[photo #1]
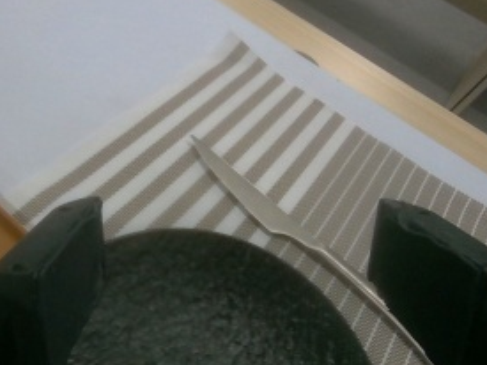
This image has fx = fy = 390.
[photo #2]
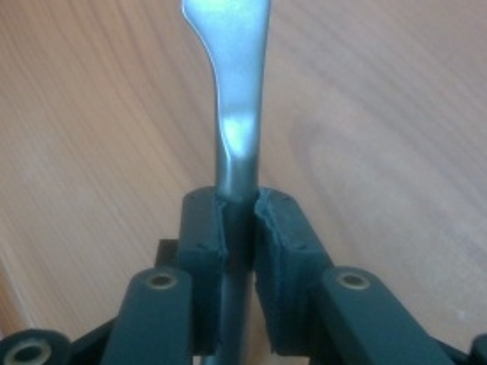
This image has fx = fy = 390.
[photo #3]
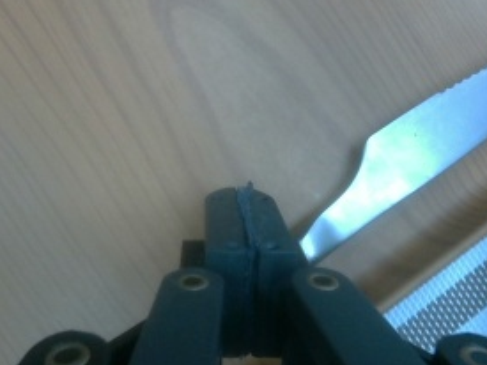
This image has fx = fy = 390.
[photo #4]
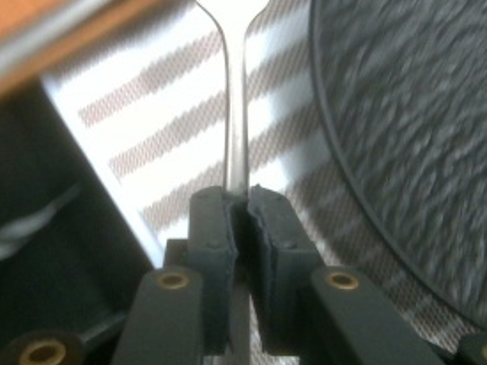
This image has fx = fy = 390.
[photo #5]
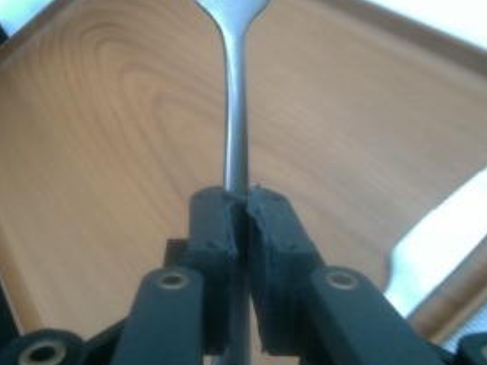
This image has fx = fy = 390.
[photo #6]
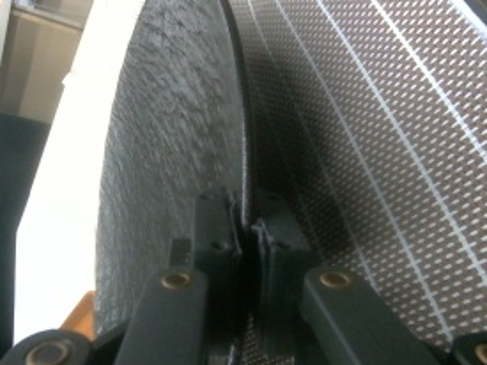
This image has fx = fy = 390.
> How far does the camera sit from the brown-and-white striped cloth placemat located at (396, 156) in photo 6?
From where the picture was taken, the brown-and-white striped cloth placemat located at (396, 156) in photo 6 is about 10.7 cm away.
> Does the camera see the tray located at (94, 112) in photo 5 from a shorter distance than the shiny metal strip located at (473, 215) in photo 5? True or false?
False
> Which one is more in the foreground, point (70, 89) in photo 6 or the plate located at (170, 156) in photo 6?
Comparing point (70, 89) in photo 6 and the plate located at (170, 156) in photo 6, the smaller distance from the camera belongs to the plate located at (170, 156) in photo 6.
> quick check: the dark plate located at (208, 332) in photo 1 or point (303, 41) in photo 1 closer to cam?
Measured from the camera, the closer of the dark plate located at (208, 332) in photo 1 and point (303, 41) in photo 1 is the dark plate located at (208, 332) in photo 1.
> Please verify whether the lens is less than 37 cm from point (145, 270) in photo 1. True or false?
True
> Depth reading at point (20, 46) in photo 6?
The camera is separated from point (20, 46) in photo 6 by 154.3 cm.
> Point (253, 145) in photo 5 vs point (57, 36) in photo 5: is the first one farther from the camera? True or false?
False
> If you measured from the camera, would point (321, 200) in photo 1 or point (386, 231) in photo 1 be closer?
Between point (321, 200) in photo 1 and point (386, 231) in photo 1, the one closer to the camera is point (386, 231) in photo 1.
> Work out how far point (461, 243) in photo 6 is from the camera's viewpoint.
The estimated depth of point (461, 243) in photo 6 from the camera is 9.2 cm.
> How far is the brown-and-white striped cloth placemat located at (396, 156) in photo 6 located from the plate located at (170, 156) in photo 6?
The real-world distance between the brown-and-white striped cloth placemat located at (396, 156) in photo 6 and the plate located at (170, 156) in photo 6 is approximately 11.3 cm.
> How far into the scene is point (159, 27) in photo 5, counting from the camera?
The depth at point (159, 27) in photo 5 is 28.4 cm.
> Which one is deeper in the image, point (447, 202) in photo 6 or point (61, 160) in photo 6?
Of the two, point (61, 160) in photo 6 and point (447, 202) in photo 6, the farther is point (61, 160) in photo 6.
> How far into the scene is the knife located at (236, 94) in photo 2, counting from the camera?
The distance between the camera and the knife located at (236, 94) in photo 2 comes out to 8.0 cm.
